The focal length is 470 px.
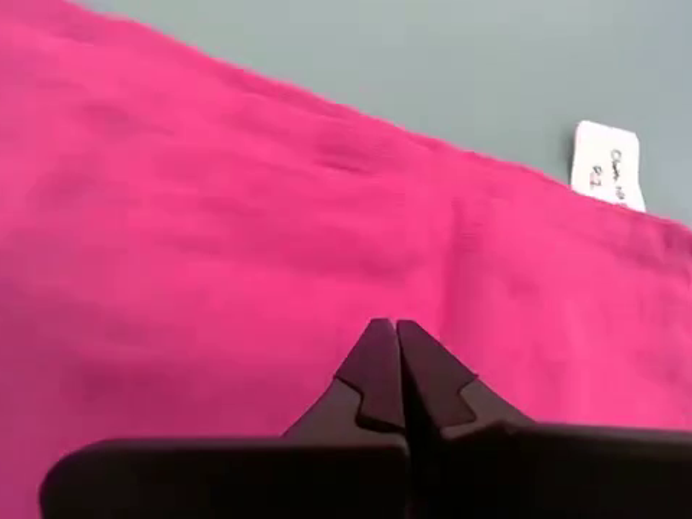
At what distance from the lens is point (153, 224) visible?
148 mm

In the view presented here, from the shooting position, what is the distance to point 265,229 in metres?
0.160

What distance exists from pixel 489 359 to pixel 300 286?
0.222 feet

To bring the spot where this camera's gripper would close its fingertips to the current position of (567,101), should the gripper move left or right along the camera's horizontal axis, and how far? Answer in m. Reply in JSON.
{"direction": "right", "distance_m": 0.089}

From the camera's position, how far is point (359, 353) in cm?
8.5

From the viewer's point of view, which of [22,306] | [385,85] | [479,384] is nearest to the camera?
[479,384]

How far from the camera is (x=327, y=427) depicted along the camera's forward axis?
5.9cm

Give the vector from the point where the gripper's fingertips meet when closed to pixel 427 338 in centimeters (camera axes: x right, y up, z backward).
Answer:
(0.7, 0.4, 1.7)

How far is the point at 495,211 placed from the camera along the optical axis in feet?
0.605

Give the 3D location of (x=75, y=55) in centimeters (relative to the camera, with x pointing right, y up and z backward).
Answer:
(-9.0, 6.8, -15.3)

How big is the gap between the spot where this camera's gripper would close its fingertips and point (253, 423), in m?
0.055

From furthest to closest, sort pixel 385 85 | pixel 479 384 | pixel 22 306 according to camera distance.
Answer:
pixel 385 85
pixel 22 306
pixel 479 384

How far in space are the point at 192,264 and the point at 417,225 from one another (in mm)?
81

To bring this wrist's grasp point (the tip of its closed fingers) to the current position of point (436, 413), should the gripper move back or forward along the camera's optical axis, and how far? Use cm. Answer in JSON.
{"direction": "back", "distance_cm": 4.5}

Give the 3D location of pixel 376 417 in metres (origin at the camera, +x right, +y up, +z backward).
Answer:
(0.004, -0.021, -0.062)

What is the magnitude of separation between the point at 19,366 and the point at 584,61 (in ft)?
0.819

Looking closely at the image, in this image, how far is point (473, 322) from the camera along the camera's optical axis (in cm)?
16.2

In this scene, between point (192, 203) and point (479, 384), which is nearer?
point (479, 384)

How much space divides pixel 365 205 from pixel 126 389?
100mm

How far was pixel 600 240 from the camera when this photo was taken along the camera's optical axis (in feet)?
0.644

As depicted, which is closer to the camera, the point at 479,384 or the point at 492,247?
the point at 479,384

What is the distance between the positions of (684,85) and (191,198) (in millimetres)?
248

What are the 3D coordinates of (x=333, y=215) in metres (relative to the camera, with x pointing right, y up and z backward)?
(-0.005, 0.016, -0.169)

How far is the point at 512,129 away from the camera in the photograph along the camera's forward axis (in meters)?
0.192

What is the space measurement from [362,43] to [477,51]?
0.051 meters

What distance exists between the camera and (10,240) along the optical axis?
132mm
